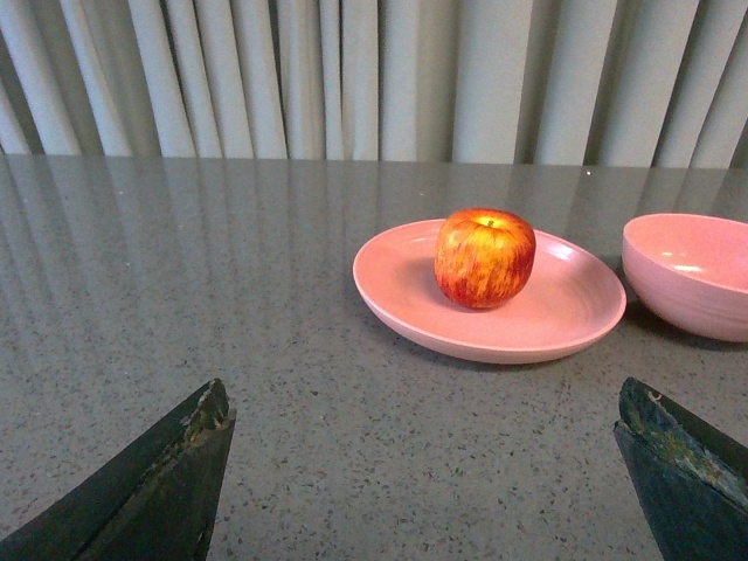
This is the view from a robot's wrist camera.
Does the plate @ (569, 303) lie closer than 10cm to the tips of the claw?
A. No
B. Yes
A

How far away from the fingertips is the bowl @ (684, 260)?
A. 17.8cm
B. 165.3cm
C. 37.4cm
D. 78.7cm
C

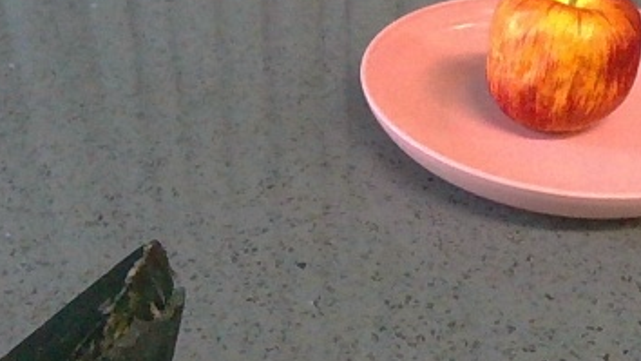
Does the apple lie closer than 10cm to the tips of the claw?
A. Yes
B. No
B

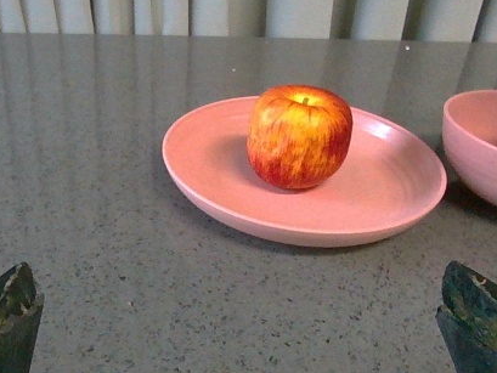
Does the plate @ (388, 184) lie closer than 20cm to the tips of the claw?
A. Yes
B. No
B

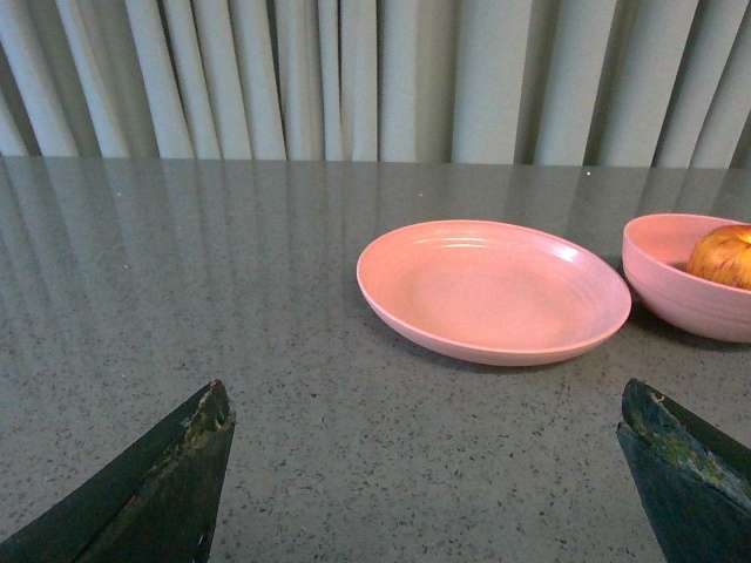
Does the bowl @ (710, 310) lie closer than 50cm to the tips of the claw?
A. No
B. Yes
B

